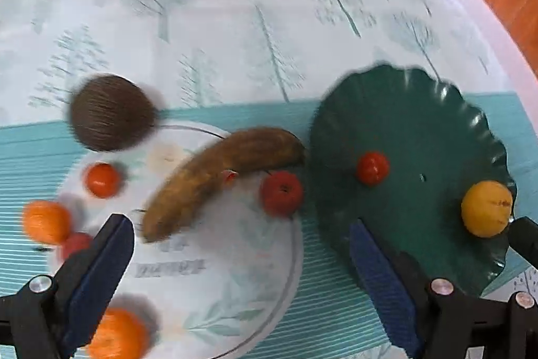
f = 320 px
Between the small tomato seen at (102, 180) and the brown rough-skinned fruit seen at (110, 113), the tinier object in reality is the small tomato.
Along the image's vertical axis, the brown rough-skinned fruit seen at (110, 113) is displaced from the small tomato seen at (102, 180) in this direction: up.
Horizontally in the image, the small tomato seen at (102, 180) is, relative to the white plate seen at (239, 282), to the left.
The brown banana, compared to the orange seen at (46, 222), appears on the right side in the image.
To place the red fruit seen at (282, 193) at the orange seen at (46, 222), the robot would have to move it horizontally to the left in the image.
The white plate seen at (239, 282), when compared with the brown rough-skinned fruit seen at (110, 113) in the photo, sits on the right.
The answer for where the brown rough-skinned fruit seen at (110, 113) is vertically in the image relative to the brown banana is up.
